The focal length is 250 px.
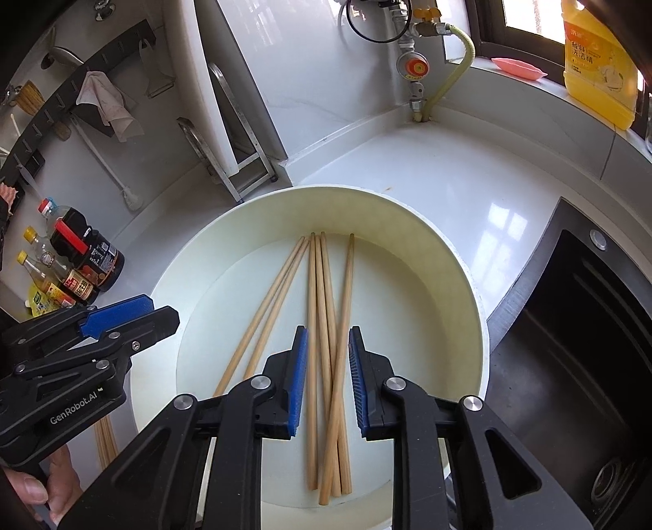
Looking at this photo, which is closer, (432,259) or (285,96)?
(432,259)

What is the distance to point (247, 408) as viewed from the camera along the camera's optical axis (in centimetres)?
6.5

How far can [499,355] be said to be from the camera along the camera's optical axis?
1.094ft

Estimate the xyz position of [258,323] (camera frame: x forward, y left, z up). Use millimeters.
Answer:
(226, 64, -42)

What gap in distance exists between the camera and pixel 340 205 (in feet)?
0.748

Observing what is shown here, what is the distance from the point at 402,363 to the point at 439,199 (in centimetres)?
21.8

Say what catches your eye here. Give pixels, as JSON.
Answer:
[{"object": "black sink", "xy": [579, 347]}]

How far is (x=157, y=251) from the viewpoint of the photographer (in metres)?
0.404

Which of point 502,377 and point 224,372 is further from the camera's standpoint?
point 502,377

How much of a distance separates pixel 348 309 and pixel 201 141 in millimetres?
303

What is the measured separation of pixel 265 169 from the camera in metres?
0.387

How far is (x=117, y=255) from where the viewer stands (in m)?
0.413

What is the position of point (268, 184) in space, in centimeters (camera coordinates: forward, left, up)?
(40.2, 10.2, 16.0)

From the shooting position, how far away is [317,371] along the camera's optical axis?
18.7 centimetres

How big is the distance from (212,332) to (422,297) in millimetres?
206

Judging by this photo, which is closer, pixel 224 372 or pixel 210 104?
pixel 224 372

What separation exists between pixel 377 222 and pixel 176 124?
0.493m

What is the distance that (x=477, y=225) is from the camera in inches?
9.91
